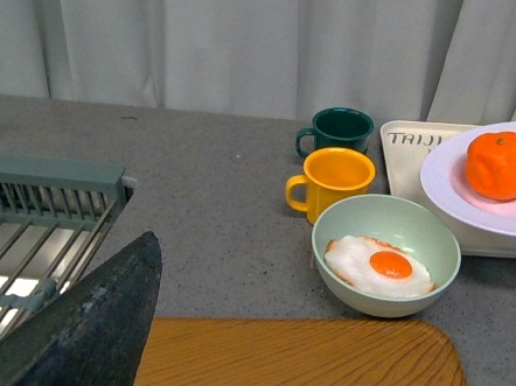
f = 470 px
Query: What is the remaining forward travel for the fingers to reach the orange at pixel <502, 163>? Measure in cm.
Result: 30.6 centimeters
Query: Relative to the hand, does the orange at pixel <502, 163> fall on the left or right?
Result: Right
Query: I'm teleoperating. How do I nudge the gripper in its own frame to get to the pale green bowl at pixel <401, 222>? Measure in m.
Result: Right by 0.084 meters, down by 0.221 meters and forward by 0.302 meters
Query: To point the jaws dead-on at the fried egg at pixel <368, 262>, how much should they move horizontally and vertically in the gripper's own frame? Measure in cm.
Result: Right by 4.6 centimeters and down by 23.3 centimeters
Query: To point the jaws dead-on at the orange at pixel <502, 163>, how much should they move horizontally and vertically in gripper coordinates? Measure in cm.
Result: Right by 17.6 centimeters and down by 15.5 centimeters
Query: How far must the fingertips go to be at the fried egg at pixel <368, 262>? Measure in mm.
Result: 349 millimeters
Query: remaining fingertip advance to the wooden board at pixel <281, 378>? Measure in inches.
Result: 5.8 inches
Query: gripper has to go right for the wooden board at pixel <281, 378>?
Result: No
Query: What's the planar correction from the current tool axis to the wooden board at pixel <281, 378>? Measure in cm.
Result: Left by 3.1 centimeters and down by 25.4 centimeters
